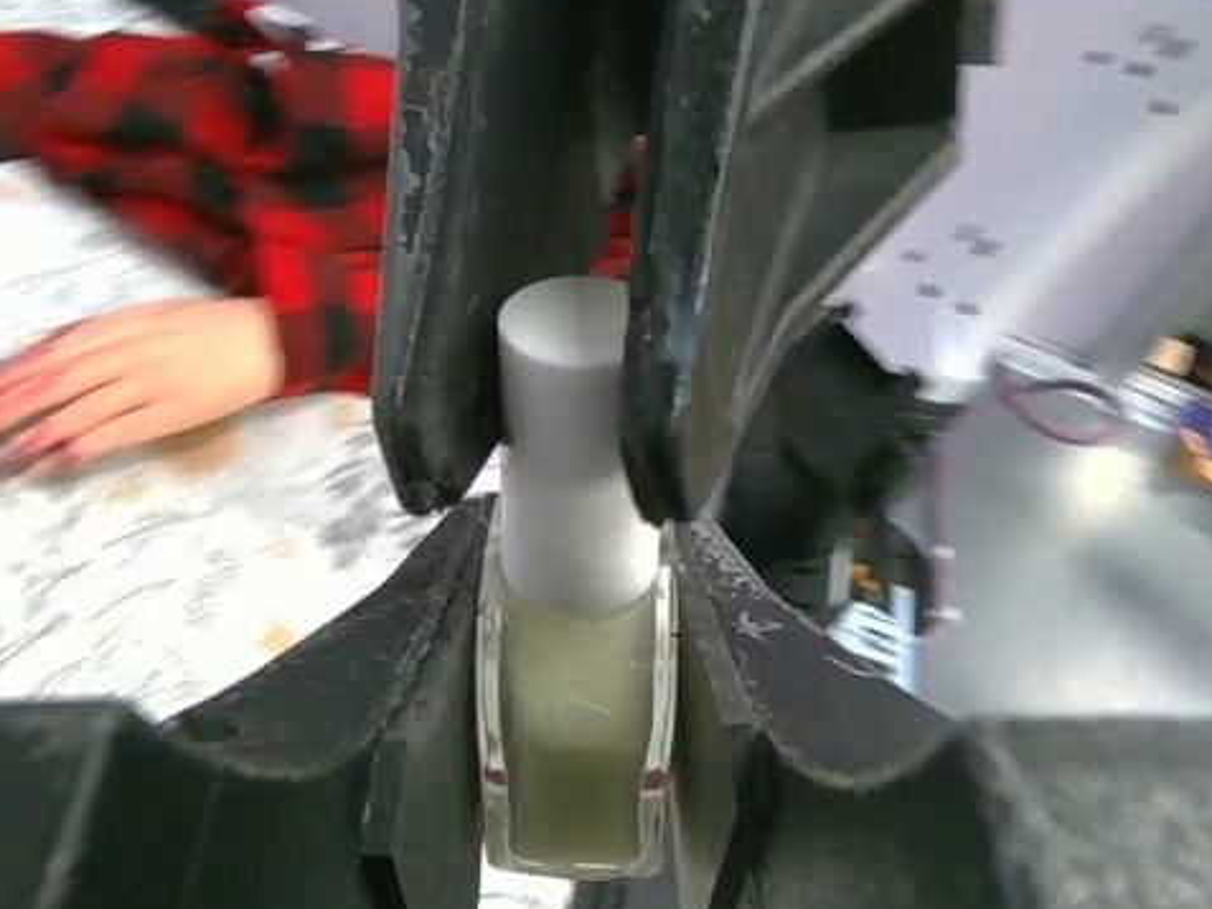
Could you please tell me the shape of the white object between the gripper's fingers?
The white object is shaped like a cylinder.

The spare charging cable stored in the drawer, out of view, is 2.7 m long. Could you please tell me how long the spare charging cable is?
The spare charging cable is 2.7 m long.

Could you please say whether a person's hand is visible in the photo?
Yes, a hand is visible.

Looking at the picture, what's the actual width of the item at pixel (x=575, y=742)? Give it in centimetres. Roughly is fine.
2cm.

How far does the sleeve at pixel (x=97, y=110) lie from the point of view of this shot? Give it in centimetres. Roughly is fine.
61cm.

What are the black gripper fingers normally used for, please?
Grasping and holding objects

